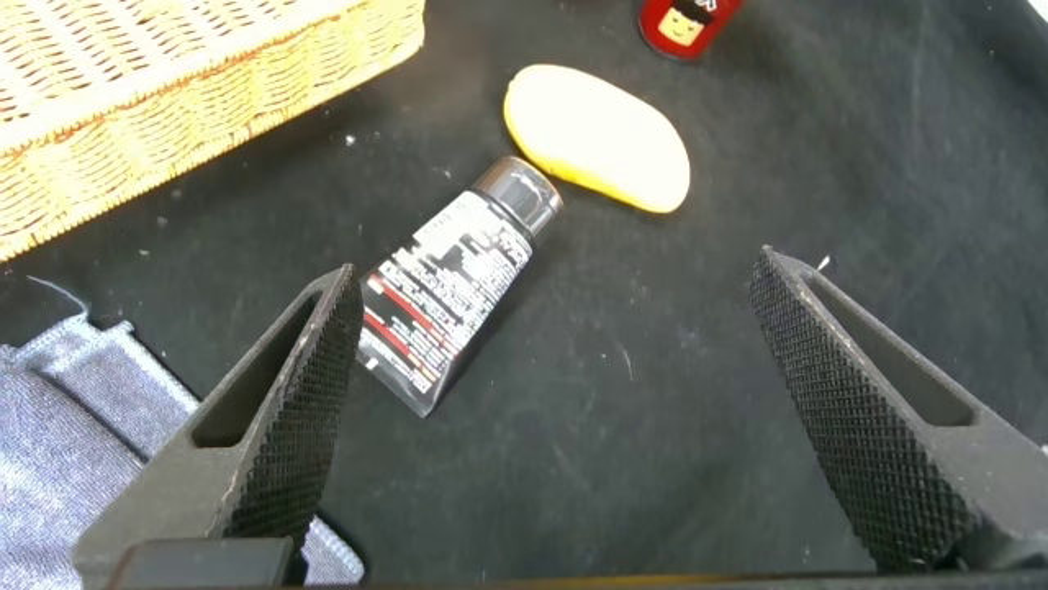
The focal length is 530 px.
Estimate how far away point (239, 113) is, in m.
0.27
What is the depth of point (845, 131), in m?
0.41
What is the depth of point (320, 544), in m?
0.22
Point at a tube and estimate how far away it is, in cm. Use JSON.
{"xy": [451, 297], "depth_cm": 26.0}
